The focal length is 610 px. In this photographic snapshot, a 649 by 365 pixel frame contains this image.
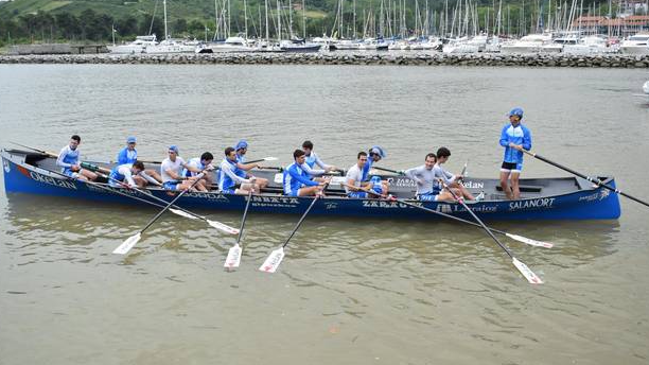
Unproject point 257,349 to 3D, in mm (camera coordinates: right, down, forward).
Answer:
(-986, 2442, 8939)

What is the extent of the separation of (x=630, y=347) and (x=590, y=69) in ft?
196

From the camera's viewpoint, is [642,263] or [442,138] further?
[442,138]

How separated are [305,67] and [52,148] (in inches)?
2039

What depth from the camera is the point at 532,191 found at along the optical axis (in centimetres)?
1493

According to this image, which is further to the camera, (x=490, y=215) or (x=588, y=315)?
(x=490, y=215)

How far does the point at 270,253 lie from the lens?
493 inches

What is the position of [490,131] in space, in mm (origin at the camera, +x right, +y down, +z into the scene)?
(7541, -2342, 28054)

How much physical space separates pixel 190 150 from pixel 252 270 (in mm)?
13164

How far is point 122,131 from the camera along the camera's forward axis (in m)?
28.4

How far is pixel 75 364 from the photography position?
8.50 metres

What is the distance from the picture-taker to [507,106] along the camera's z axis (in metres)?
36.3

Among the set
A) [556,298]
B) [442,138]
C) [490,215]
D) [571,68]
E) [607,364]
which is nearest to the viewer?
[607,364]

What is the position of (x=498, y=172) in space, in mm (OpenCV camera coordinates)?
(5621, -327, 19913)

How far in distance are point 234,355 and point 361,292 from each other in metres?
2.79

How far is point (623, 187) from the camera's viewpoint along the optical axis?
17818 millimetres

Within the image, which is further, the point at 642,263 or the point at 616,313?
the point at 642,263

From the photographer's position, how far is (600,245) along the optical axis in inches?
505

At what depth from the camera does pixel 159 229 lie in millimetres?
14149

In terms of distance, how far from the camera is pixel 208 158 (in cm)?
1513

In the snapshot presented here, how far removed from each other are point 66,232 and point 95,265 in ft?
8.31

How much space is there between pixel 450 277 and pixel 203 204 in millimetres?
6541

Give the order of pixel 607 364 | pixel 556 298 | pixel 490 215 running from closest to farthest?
pixel 607 364
pixel 556 298
pixel 490 215
